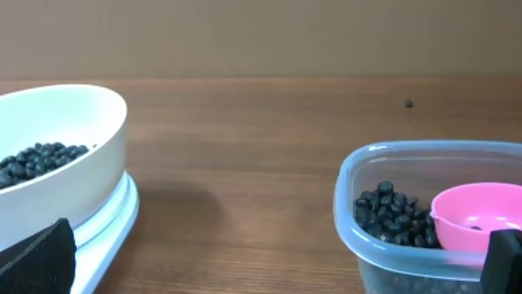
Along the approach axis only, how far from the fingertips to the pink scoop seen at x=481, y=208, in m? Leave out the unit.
0.167
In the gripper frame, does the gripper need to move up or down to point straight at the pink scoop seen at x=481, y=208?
down
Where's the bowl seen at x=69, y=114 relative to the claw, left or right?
left
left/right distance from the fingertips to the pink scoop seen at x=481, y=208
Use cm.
13.3 right
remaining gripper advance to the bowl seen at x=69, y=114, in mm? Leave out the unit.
283
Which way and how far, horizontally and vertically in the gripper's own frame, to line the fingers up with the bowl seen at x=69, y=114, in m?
0.204 left, 0.118 down
